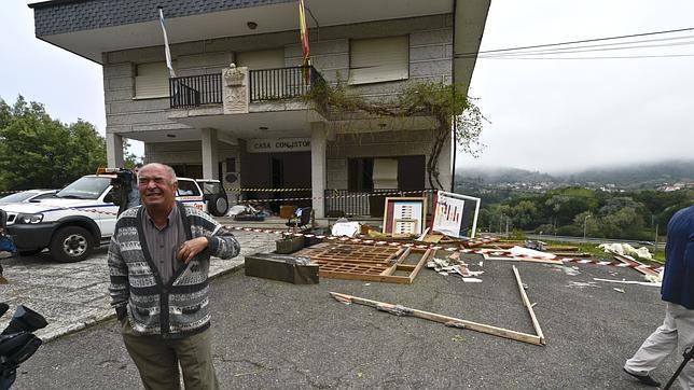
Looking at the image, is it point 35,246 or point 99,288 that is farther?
point 35,246

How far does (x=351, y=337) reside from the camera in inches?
138

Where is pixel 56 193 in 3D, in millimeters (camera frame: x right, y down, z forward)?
(-6605, -37, 7355)

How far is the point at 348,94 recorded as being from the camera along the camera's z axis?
11250 millimetres

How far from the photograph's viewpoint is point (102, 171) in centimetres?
662

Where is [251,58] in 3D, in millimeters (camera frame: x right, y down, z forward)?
(-3711, -5305, 12586)

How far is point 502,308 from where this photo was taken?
4.37 m

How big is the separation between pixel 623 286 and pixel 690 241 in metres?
4.04

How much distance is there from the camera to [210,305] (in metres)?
4.53

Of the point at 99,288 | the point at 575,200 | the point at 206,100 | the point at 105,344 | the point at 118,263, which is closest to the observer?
the point at 118,263

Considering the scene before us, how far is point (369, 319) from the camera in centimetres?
398

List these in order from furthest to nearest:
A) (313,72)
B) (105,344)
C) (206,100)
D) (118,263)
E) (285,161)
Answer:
(285,161), (206,100), (313,72), (105,344), (118,263)

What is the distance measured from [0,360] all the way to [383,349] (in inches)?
109

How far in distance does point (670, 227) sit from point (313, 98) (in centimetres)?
871

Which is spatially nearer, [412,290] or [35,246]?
[412,290]

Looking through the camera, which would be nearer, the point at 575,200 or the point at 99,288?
the point at 99,288

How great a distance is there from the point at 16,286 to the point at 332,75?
32.4 feet

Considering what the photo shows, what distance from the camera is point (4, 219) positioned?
5.39 m

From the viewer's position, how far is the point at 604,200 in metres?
36.5

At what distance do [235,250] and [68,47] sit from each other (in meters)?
16.5

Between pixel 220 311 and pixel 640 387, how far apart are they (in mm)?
4427

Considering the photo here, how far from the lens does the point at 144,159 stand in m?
15.2

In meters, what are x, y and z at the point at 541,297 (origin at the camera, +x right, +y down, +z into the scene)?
(2.92, 1.54, 4.85)
